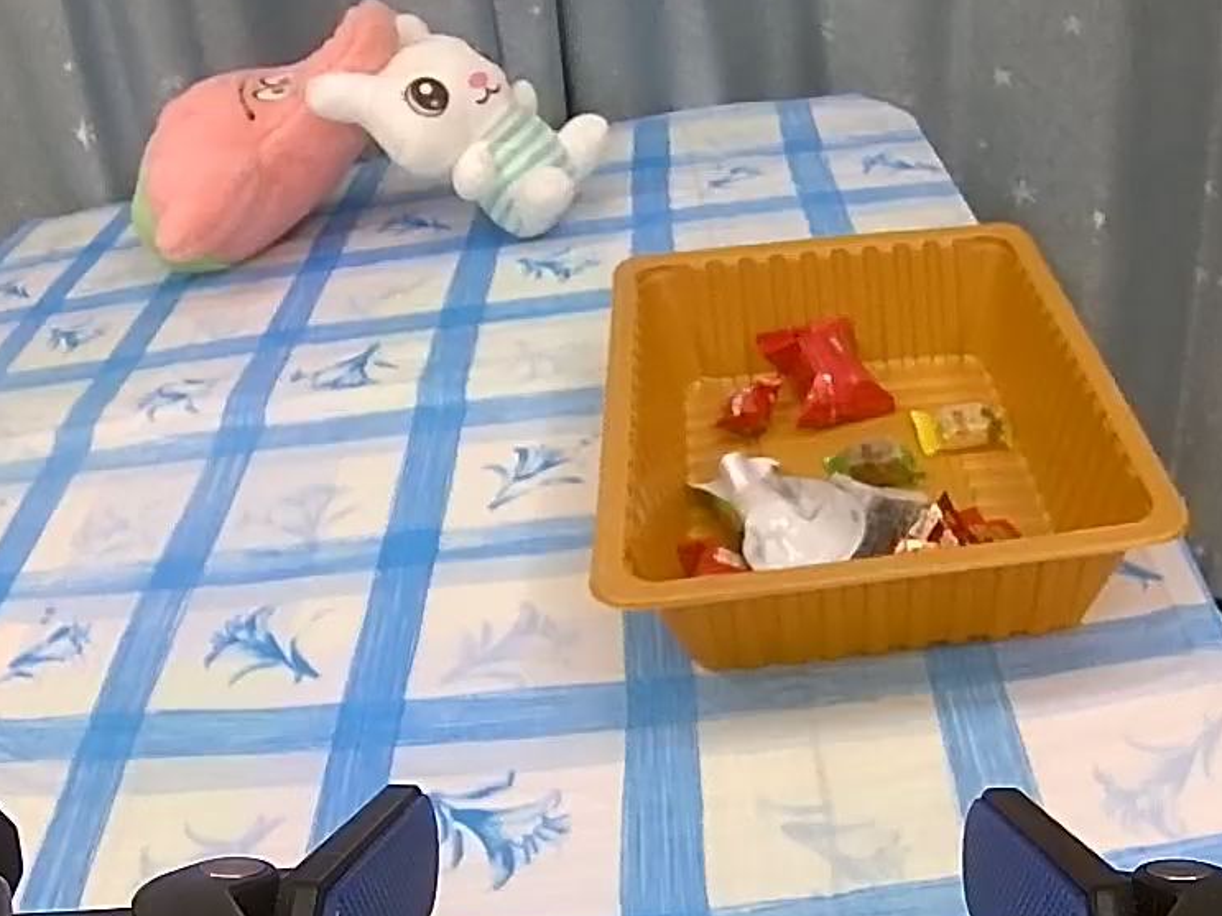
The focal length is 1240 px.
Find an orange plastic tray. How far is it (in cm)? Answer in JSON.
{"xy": [1084, 367], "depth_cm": 50.4}
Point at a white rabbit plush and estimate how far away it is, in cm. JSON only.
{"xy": [467, 120], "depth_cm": 76.4}
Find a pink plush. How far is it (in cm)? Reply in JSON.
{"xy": [245, 161], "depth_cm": 77.7}
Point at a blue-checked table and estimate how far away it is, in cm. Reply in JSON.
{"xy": [163, 532], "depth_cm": 59.4}
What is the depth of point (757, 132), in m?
0.943
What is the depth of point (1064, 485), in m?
0.518
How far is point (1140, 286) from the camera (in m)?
1.186
